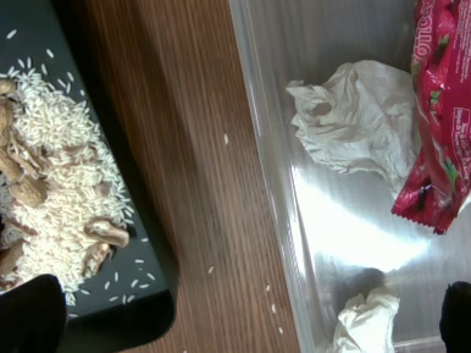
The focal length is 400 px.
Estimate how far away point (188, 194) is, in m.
0.259
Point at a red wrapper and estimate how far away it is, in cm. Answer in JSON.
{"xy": [466, 21], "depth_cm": 19.3}
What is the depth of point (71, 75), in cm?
24.3
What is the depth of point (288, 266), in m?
0.265
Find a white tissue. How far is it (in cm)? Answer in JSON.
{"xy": [364, 346], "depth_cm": 24.0}
